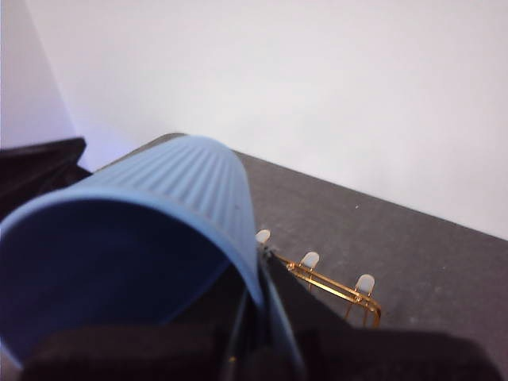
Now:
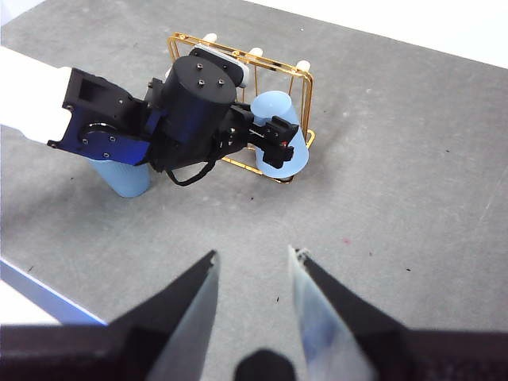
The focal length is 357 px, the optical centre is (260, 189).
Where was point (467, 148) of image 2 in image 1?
out of view
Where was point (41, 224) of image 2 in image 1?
out of view
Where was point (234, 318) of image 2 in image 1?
out of view
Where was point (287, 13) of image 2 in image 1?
[342, 188]
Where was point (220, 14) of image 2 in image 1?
[275, 185]
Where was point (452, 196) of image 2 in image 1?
out of view
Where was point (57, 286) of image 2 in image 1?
out of view
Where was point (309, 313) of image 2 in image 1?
on the gripper
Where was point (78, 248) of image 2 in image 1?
out of view
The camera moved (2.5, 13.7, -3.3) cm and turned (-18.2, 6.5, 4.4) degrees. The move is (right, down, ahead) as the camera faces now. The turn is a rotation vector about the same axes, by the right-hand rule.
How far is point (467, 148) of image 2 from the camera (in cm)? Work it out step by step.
Same point in image 1: out of view, so can't triangulate
Estimated depth ≈ 61.4 cm
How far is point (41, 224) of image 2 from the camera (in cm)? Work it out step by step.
Same point in image 1: out of view, so can't triangulate
Estimated depth ≈ 53.7 cm
